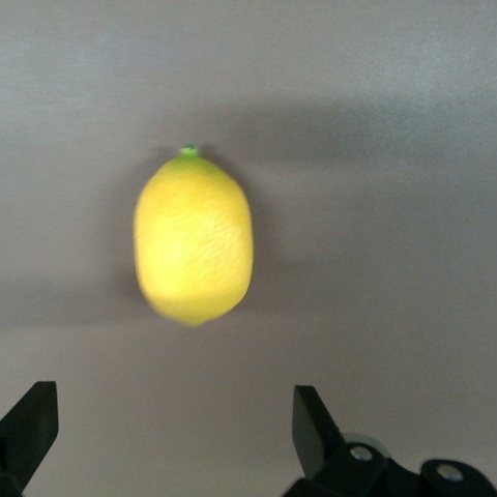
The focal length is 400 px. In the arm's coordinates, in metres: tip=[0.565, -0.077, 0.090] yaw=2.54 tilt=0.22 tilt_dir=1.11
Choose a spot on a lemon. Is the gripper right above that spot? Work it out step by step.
Lemon: at (195, 238)
Where the gripper would land: (179, 307)
Offset right in the picture: about 0.010 m
Offset up in the picture: about 0.061 m
Picture right, in the arm's axes = (cos(yaw), sin(yaw)) = (cos(2.54), sin(2.54)) = (-0.824, 0.566)
Picture up, in the arm's axes = (-sin(yaw), cos(yaw)) = (-0.566, -0.824)
Move = offset right * picture right + offset up * picture up = 0.010 * (-0.824, 0.566) + 0.061 * (-0.566, -0.824) = (-0.043, -0.045) m
Goal = tip + move = (0.565, -0.077) + (-0.043, -0.045) = (0.522, -0.122) m
Distance to move = sqrt((-0.043)^2 + (-0.045)^2) = 0.062 m
Lined up (within 0.02 m)? 0.062 >= 0.02, so no
